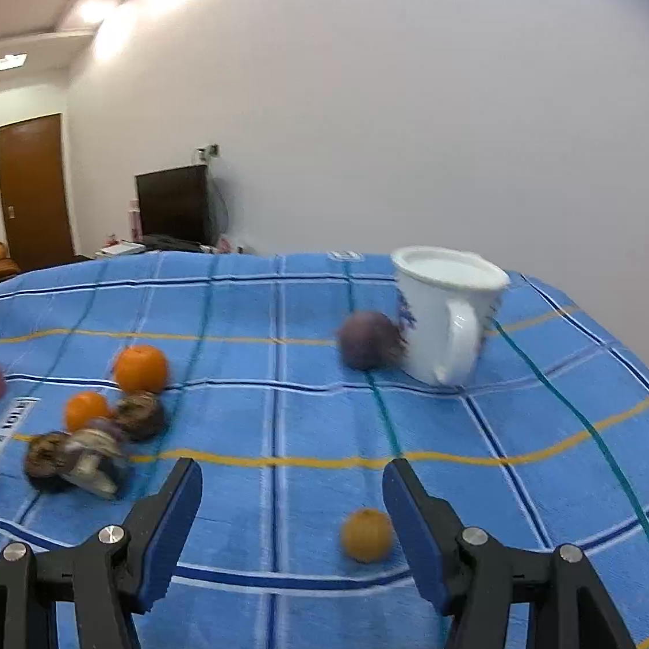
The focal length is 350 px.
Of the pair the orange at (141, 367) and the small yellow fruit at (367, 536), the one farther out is the orange.
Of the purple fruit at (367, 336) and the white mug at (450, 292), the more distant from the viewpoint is the purple fruit.
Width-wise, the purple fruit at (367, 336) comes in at 5.1 cm.
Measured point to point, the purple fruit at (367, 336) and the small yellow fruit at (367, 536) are 16.6 cm apart.
